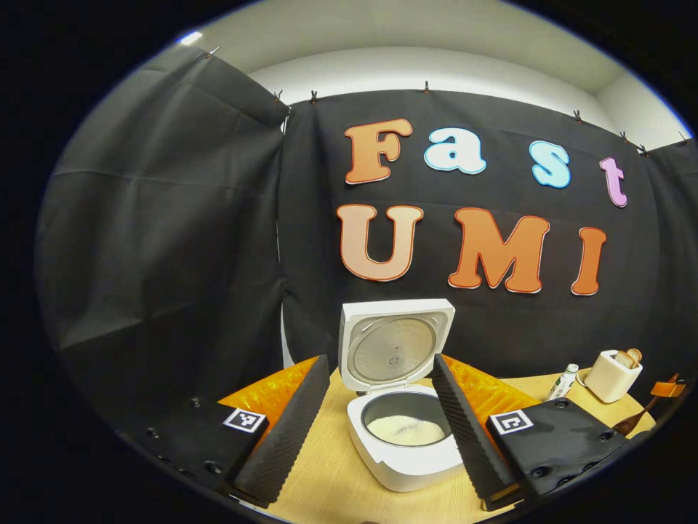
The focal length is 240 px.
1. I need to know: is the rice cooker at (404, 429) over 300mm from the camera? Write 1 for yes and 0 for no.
1
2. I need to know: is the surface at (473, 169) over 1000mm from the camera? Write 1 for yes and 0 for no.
0
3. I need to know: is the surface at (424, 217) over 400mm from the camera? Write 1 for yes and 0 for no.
1
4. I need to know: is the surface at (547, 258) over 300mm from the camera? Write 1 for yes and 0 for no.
1
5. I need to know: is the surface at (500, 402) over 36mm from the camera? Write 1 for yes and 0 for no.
1
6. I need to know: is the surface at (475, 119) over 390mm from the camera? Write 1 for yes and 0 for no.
1
